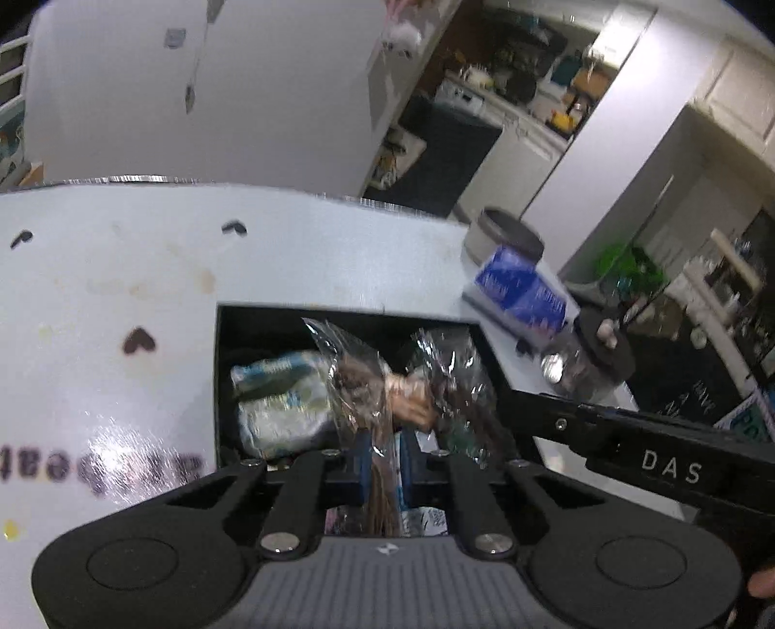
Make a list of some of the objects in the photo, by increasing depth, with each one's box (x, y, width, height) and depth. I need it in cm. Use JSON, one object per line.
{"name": "black box", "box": [214, 304, 328, 163], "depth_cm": 22.1}
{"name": "blue tissue pack", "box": [464, 246, 102, 101], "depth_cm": 39.5}
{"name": "white kitchen cabinet", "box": [459, 107, 103, 113], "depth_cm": 182.2}

